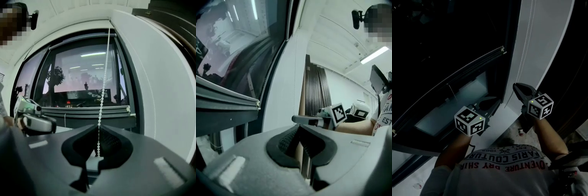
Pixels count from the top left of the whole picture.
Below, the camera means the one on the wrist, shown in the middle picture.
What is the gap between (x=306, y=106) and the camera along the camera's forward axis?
1.662 ft

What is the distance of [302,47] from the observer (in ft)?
1.873

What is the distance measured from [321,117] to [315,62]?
2130 mm

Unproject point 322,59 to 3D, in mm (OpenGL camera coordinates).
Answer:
(983, 1379, -1684)

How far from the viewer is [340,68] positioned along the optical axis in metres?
1.824

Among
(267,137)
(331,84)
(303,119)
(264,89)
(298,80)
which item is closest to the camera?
(267,137)

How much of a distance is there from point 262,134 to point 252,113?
0.303 meters

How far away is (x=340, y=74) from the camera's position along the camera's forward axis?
6.482 feet

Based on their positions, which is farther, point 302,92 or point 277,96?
point 302,92

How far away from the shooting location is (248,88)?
24.8cm

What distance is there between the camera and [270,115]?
40.1 centimetres

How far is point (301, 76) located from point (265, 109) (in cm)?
39.8

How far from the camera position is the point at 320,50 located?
1364 mm

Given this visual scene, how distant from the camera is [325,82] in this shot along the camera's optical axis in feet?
2.332

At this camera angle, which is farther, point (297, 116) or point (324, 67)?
point (324, 67)

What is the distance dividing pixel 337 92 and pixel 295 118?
2257 mm

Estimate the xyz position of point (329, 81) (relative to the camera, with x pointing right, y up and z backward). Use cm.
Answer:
(129.5, 61.0, -182.9)
